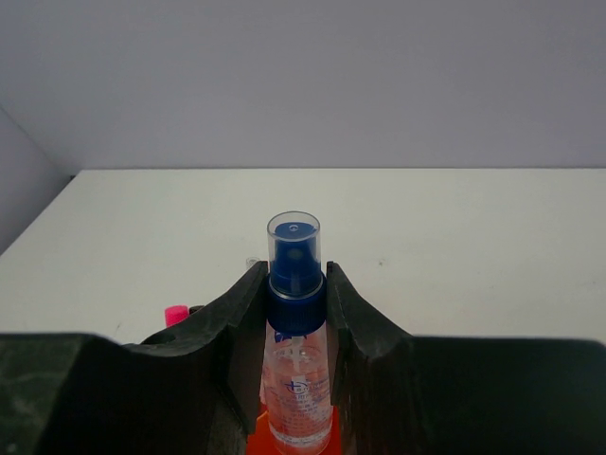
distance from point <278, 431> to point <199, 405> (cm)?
11.9 cm

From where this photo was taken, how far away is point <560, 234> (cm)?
35.3 cm

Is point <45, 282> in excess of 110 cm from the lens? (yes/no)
No

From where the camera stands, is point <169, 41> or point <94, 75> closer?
Point <169, 41>

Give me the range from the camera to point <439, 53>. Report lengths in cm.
34.5 cm

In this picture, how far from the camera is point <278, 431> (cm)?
16.1 cm

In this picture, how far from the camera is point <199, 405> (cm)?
6.0 cm

